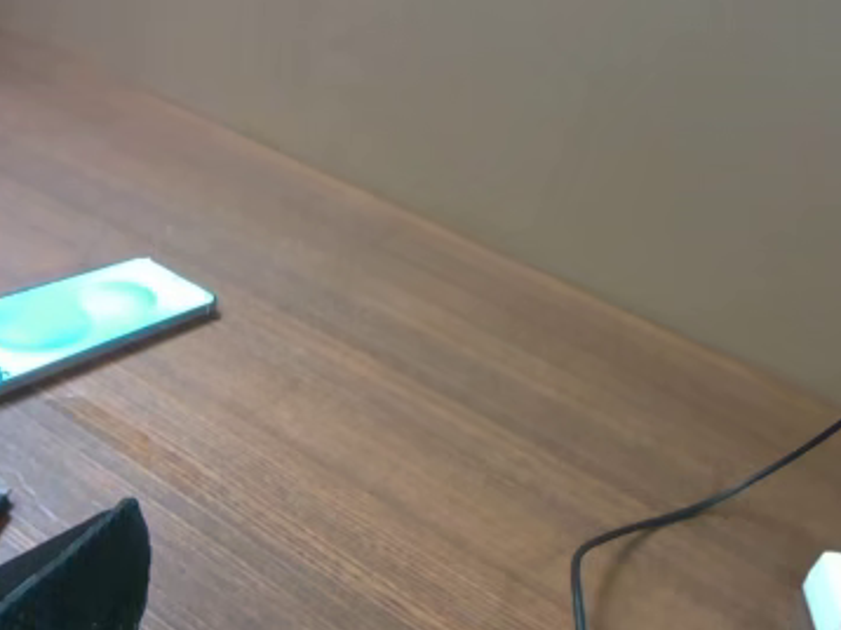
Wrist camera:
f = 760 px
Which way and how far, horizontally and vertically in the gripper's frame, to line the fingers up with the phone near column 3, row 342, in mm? left 255 mm, then down 115 mm
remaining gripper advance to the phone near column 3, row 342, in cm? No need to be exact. 25 cm
